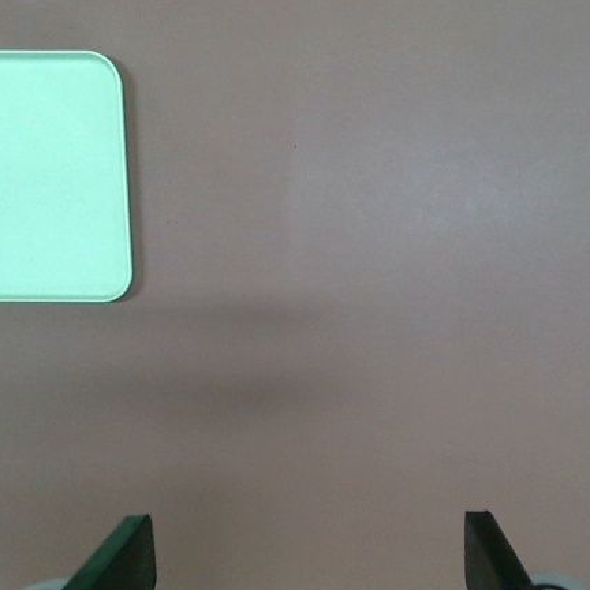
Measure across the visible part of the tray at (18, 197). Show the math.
Actual span ≈ 26.5 cm
Edge pixels: (18, 51), (18, 299)
Span in the image = 299 - 51 = 248 px
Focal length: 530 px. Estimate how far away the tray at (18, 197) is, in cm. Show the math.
Depth = focal length · actual span / span in the image = 530 · 26.5 / 248 = 56.6 cm
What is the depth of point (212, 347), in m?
0.60
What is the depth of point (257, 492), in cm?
62.7
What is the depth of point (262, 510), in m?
0.63
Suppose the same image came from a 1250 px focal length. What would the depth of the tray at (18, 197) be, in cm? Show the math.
Depth = focal length · actual span / span in the image = 1250 · 26.5 / 248 = 133.6 cm
